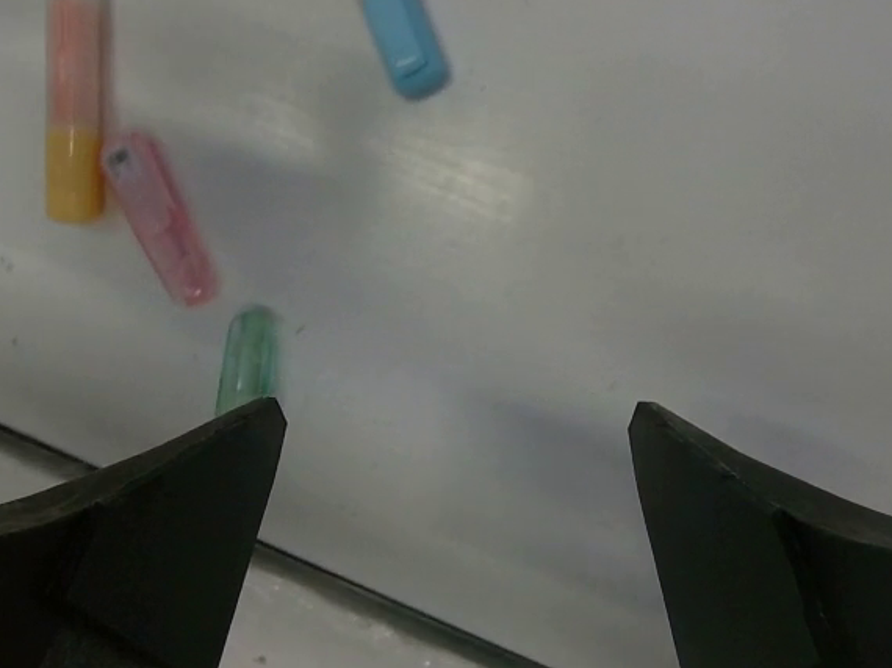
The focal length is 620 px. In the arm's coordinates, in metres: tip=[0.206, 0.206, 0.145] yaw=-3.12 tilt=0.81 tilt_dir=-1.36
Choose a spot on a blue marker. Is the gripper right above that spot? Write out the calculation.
Blue marker: pixel (398, 21)
Where the gripper would land: (522, 360)
Offset right in the picture ~ -0.049 m
Offset up in the picture ~ 0.140 m
Picture right, in the arm's axes = (cos(yaw), sin(yaw)) = (cos(-3.12), sin(-3.12)) = (-1.000, -0.022)
Picture up, in the arm's axes = (-sin(yaw), cos(yaw)) = (0.022, -1.000)
Move = offset right * picture right + offset up * picture up = -0.049 * (-1.000, -0.022) + 0.140 * (0.022, -1.000) = (0.052, -0.139) m
Goal = tip + move = (0.206, 0.206) + (0.052, -0.139) = (0.258, 0.067) m
Distance to move = sqrt(0.052**2 + (-0.139)**2) = 0.148 m
Lined up (within 0.02 m)? 0.148 >= 0.02, so no
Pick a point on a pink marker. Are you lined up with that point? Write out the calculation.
Pink marker: pixel (135, 166)
Where the gripper would land: (522, 360)
Offset right in the picture ~ -0.176 m
Offset up in the picture ~ 0.088 m
Picture right, in the arm's axes = (cos(yaw), sin(yaw)) = (cos(-3.12), sin(-3.12)) = (-1.000, -0.022)
Picture up, in the arm's axes = (-sin(yaw), cos(yaw)) = (0.022, -1.000)
Move = offset right * picture right + offset up * picture up = -0.176 * (-1.000, -0.022) + 0.088 * (0.022, -1.000) = (0.178, -0.084) m
Goal = tip + move = (0.206, 0.206) + (0.178, -0.084) = (0.384, 0.122) m
Distance to move = sqrt(0.178**2 + (-0.084)**2) = 0.197 m
Lined up (within 0.02 m)? 0.197 >= 0.02, so no
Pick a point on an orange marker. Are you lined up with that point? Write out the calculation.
Orange marker: pixel (75, 193)
Where the gripper would land: (522, 360)
Offset right in the picture ~ -0.206 m
Offset up in the picture ~ 0.076 m
Picture right, in the arm's axes = (cos(yaw), sin(yaw)) = (cos(-3.12), sin(-3.12)) = (-1.000, -0.022)
Picture up, in the arm's axes = (-sin(yaw), cos(yaw)) = (0.022, -1.000)
Move = offset right * picture right + offset up * picture up = -0.206 * (-1.000, -0.022) + 0.076 * (0.022, -1.000) = (0.208, -0.071) m
Goal = tip + move = (0.206, 0.206) + (0.208, -0.071) = (0.414, 0.135) m
Distance to move = sqrt(0.208**2 + (-0.071)**2) = 0.220 m
Lined up (within 0.02 m)? 0.220 >= 0.02, so no
